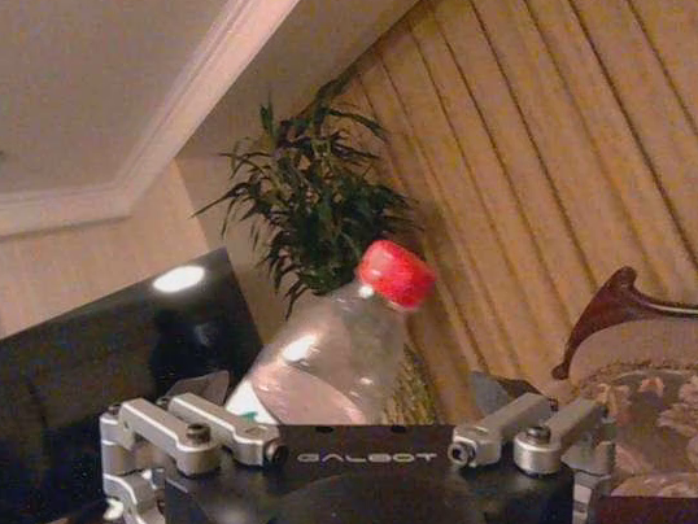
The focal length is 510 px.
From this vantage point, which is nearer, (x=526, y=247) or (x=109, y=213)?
(x=526, y=247)

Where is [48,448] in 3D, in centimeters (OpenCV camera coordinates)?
(-149.0, 92.5, 242.6)

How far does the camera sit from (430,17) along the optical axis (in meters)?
2.452

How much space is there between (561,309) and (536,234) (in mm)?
360

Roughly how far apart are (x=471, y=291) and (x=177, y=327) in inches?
59.01

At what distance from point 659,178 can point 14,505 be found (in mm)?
3194

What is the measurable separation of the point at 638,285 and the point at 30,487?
9.550 ft

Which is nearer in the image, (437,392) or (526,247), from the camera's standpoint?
(526,247)

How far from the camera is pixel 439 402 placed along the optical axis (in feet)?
9.492

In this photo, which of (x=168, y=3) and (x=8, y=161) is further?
(x=8, y=161)

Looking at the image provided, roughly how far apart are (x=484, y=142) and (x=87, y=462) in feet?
8.062

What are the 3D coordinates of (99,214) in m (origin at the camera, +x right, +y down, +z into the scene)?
(-1.602, -0.304, 3.172)

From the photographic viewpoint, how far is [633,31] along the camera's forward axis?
191.2 cm

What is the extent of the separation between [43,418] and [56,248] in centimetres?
110.1

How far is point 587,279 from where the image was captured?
2.235 metres

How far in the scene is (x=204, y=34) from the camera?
7.518 feet

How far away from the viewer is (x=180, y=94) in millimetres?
2609

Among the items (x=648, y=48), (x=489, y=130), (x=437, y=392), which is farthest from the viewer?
(x=437, y=392)

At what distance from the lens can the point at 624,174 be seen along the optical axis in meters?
2.039

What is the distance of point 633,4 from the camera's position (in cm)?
189.4

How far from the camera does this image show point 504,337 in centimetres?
254.8

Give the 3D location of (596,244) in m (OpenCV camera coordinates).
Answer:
(1.036, -0.073, 2.174)

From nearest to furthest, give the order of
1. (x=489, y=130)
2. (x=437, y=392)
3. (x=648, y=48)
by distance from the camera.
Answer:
(x=648, y=48) < (x=489, y=130) < (x=437, y=392)
